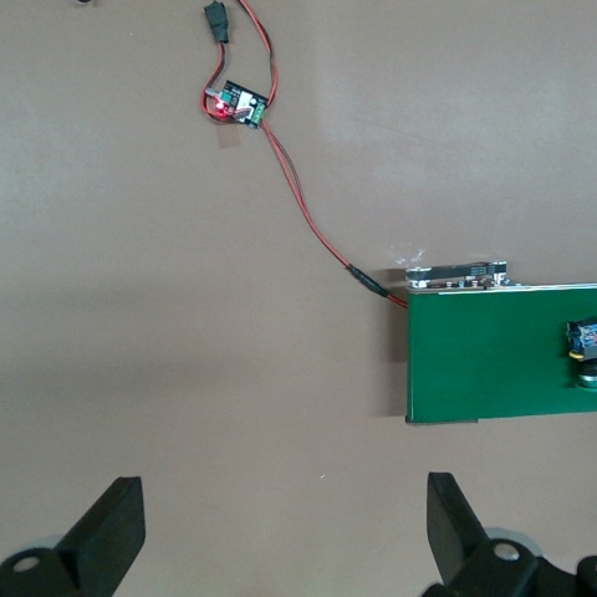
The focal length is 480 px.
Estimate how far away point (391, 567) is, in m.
0.663
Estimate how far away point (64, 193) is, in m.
0.535
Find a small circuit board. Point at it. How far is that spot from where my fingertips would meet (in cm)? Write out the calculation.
Where the fingertips would meet: pixel (288, 486), depth ≈ 16.4 cm
Small circuit board: pixel (241, 105), depth ≈ 52.2 cm
Ahead = object depth − fingertip depth = 52.2 − 16.4 = 35.8 cm
Right of the fingertips ≈ -7.3 cm
Down from the fingertips ≈ -27.9 cm
Straight-line distance = √(ahead² + right² + down²) = √(35.8² + (-7.3)² + (-27.9)²) = 46.0 cm
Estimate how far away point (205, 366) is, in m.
0.587
